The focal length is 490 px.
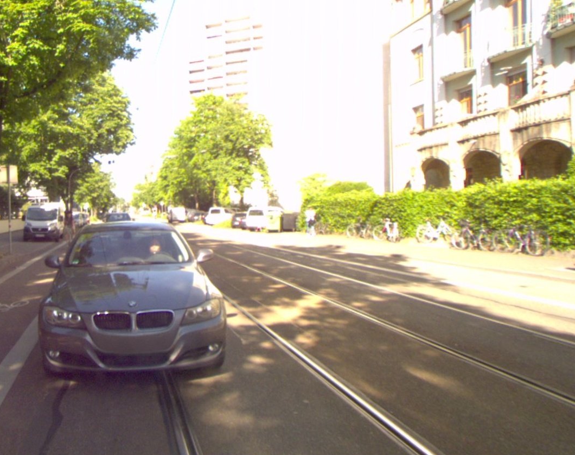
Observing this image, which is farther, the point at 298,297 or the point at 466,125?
the point at 466,125

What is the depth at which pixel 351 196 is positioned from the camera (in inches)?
1059

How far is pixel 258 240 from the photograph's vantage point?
88.9 feet

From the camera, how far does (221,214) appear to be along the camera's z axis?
161 feet

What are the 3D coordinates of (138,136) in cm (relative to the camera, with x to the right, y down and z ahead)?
(-1342, -820, 4251)

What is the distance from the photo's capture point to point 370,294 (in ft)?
34.1

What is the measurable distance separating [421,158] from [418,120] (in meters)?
5.18

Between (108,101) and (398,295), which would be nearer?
(398,295)

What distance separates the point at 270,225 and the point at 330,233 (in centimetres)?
604

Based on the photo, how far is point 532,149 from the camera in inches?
885

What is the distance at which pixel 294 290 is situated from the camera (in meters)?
10.5

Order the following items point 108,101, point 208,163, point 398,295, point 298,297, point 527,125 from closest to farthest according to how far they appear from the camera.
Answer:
1. point 298,297
2. point 398,295
3. point 527,125
4. point 108,101
5. point 208,163

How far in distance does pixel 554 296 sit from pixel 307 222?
18.0 meters

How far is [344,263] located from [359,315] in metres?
7.66

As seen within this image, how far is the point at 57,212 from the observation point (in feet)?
89.8

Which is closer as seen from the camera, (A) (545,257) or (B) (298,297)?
(B) (298,297)

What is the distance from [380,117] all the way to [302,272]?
29323 mm

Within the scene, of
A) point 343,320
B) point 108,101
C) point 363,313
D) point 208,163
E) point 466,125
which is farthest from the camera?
point 208,163

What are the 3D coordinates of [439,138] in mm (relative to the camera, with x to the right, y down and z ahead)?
(6581, -4280, 26997)

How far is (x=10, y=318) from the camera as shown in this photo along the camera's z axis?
23.3 feet

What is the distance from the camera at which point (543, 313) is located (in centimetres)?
922

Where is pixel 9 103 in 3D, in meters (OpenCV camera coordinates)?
(-8.60, -3.92, 13.61)

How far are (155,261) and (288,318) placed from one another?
253 centimetres
